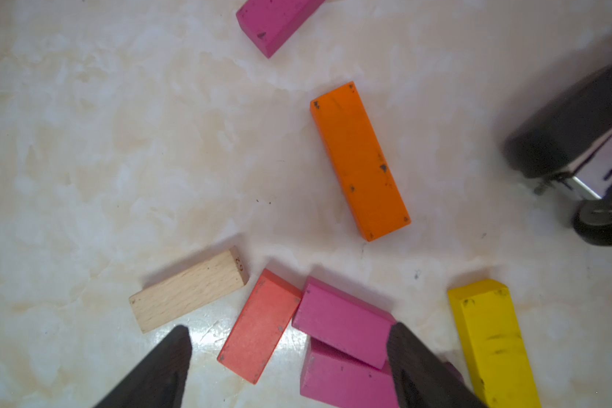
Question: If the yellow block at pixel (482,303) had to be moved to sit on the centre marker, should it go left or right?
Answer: left

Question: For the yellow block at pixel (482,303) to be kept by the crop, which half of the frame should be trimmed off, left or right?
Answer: left

